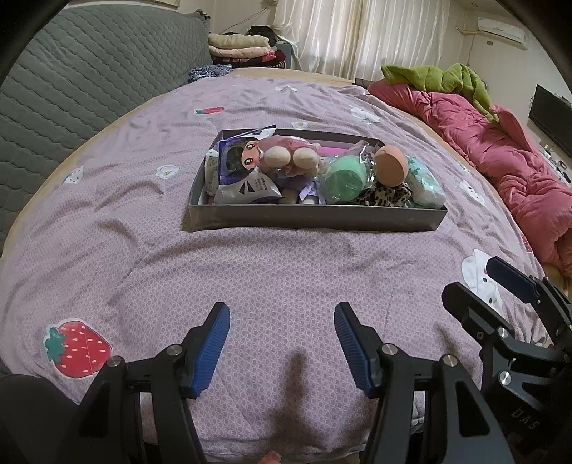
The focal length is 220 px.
Please estimate how far the bed at (143, 232) lies from the filled tray at (315, 218). Use cm.
The distance is about 17.3 centimetres.
How much more depth does pixel (212, 79) have than the filled tray at (315, 218) in cm?
Just about 51.1 centimetres.
Which has the larger distance to the camera, pixel (251, 166) or pixel (435, 219)?
The farther one is pixel (435, 219).
Compute the depth of the bed at (143, 232) in camera coordinates. Use cm.
Roughly 19.0 centimetres.
